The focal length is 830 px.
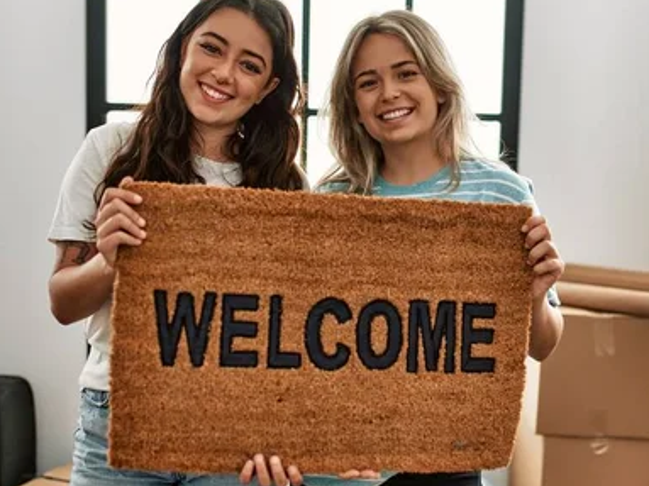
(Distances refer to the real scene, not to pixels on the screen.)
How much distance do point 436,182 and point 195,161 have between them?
1.23ft

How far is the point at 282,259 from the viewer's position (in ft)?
3.74

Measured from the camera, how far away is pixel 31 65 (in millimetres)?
2318

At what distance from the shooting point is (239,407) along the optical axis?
3.75 ft

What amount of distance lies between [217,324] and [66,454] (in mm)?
1477

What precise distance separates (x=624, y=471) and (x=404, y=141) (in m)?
1.11

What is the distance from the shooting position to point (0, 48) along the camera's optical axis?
2318 mm

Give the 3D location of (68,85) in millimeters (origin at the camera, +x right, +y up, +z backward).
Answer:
(-687, 424, -2324)

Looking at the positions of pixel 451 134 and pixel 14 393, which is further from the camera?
pixel 14 393

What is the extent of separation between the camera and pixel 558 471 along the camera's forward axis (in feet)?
6.32

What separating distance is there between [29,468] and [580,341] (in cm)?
153

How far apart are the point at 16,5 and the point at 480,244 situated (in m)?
1.67

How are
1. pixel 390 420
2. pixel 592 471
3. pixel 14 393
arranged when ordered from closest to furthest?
pixel 390 420, pixel 592 471, pixel 14 393

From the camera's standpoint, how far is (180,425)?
1140 mm

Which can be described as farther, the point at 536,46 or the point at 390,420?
the point at 536,46

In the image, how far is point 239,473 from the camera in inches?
45.5

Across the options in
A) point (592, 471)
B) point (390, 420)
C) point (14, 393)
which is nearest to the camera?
point (390, 420)

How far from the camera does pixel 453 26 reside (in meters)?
2.31

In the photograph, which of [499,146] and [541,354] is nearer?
[541,354]

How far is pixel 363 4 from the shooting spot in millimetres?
2330

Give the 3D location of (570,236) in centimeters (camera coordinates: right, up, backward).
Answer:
(68, 2, -227)

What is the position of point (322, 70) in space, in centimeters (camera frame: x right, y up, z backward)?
(0, 48, -235)
